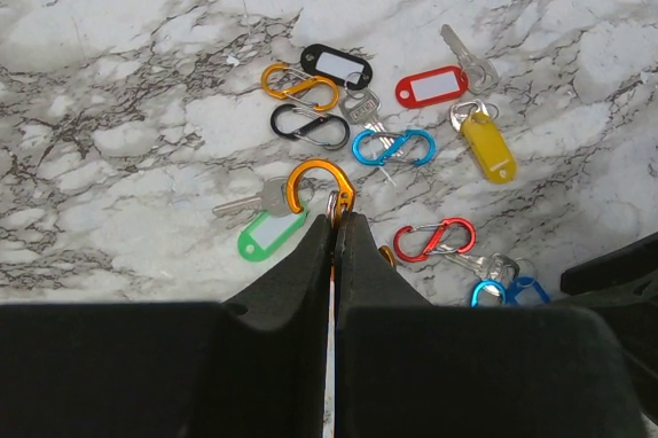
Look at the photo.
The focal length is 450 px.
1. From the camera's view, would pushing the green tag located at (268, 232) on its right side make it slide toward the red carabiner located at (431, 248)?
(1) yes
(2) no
2
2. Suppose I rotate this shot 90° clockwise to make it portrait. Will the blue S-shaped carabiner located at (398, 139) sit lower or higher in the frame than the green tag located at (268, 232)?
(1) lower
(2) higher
1
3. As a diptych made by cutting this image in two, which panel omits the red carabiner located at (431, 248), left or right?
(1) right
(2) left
2
